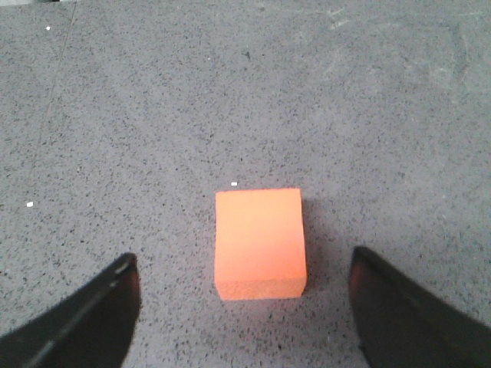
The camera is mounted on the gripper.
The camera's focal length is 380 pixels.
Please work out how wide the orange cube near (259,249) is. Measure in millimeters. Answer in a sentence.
The real width of the orange cube near (259,249) is roughly 58 mm.

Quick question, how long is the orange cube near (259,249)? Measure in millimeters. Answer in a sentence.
The estimated length of the orange cube near (259,249) is 81 mm.

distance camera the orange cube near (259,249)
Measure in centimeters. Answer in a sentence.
The distance between the lens and the orange cube near (259,249) is 24.5 cm.

